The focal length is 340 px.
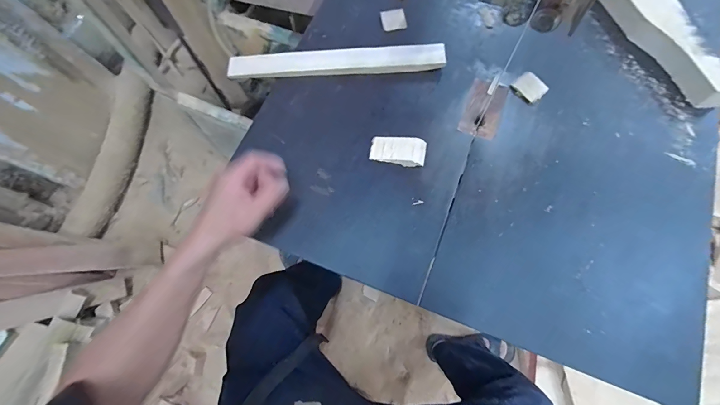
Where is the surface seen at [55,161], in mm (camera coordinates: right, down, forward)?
(-1015, -136, 1150)

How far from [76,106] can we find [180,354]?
0.929 m

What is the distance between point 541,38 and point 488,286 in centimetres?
43.5

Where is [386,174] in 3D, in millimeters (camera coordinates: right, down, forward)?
(42, -43, 520)

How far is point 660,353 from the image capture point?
16.38 inches

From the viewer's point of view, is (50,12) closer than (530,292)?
No

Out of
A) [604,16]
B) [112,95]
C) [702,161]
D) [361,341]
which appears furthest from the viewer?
[112,95]

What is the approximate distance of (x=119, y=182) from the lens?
4.174ft

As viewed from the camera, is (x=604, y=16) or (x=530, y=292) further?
(x=604, y=16)

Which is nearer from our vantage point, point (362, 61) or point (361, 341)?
point (362, 61)

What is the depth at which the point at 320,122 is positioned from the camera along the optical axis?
555 millimetres

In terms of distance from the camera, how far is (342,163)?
531mm

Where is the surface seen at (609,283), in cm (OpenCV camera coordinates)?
(33.6, 10.9, 44.9)

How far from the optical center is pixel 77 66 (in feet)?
4.301

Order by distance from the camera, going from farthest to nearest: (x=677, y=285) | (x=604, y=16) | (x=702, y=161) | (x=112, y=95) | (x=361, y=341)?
(x=112, y=95) > (x=361, y=341) > (x=604, y=16) > (x=702, y=161) > (x=677, y=285)

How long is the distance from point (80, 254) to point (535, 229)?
4.242 feet

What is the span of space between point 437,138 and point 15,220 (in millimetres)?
1340

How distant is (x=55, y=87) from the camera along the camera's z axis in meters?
1.156

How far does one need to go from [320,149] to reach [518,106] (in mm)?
330

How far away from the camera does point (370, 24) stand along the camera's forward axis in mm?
615

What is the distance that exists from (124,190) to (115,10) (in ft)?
2.265

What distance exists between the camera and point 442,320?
107.1 cm

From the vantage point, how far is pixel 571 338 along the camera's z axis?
430 millimetres
